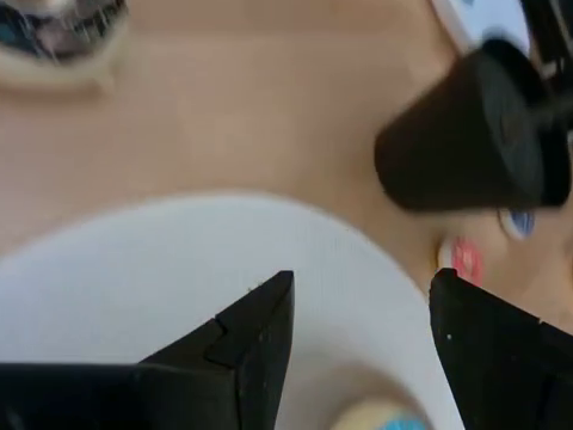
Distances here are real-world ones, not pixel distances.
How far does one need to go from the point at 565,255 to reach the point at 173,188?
0.489 metres

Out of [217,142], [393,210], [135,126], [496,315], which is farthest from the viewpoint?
[393,210]

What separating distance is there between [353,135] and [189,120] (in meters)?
0.125

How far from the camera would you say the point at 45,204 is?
0.546 ft

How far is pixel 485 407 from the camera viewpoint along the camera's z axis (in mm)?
74

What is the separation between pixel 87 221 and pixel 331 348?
14.7 cm

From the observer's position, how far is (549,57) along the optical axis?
557 millimetres

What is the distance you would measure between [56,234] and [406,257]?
0.737 feet

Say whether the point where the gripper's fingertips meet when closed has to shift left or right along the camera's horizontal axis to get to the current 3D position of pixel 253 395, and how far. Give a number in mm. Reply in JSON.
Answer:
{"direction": "left", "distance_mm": 24}

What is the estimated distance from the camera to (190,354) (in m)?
0.062

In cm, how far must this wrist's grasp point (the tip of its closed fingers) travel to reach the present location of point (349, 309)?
14.3

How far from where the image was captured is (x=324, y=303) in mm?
234

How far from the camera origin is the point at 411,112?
0.266 metres

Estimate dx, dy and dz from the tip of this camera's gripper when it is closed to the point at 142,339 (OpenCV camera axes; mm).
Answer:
(-80, 34, 63)

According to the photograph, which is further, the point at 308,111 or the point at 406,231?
the point at 406,231

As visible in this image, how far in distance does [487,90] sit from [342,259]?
144mm

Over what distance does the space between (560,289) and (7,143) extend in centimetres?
52.7

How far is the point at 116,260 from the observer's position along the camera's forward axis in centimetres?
17.3

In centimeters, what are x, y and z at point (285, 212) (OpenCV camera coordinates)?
(0.0, -0.2, 23.2)

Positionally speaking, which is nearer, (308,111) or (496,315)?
(496,315)

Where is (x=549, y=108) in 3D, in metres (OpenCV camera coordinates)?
(0.161, -0.066, 0.225)

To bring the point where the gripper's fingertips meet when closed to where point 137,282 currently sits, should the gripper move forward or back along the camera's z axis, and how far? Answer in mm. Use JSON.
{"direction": "forward", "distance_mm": 67}

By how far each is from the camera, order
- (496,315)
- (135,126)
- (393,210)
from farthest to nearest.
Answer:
(393,210), (135,126), (496,315)

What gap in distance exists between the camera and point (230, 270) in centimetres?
20.3

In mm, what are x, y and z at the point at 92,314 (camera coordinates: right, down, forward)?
(-79, 41, 163)

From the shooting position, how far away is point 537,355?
0.059m
